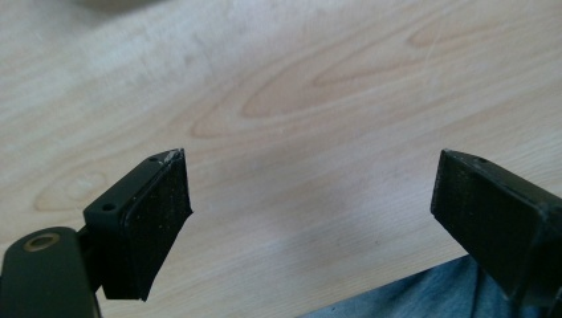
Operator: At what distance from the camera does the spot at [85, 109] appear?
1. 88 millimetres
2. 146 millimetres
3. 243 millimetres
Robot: 2
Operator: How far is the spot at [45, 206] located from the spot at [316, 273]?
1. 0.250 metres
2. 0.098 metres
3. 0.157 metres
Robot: 3
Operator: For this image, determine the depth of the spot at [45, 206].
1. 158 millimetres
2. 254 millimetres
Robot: 1
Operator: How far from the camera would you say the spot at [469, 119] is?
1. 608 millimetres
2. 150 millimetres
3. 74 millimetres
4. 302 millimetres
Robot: 2
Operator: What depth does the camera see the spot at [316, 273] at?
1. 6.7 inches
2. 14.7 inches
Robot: 1
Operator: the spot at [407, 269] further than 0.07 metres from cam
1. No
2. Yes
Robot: 2
